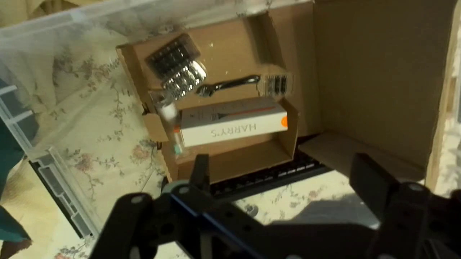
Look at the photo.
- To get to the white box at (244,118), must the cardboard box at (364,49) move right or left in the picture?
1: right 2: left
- 2
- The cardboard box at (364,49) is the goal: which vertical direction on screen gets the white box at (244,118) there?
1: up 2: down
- 1
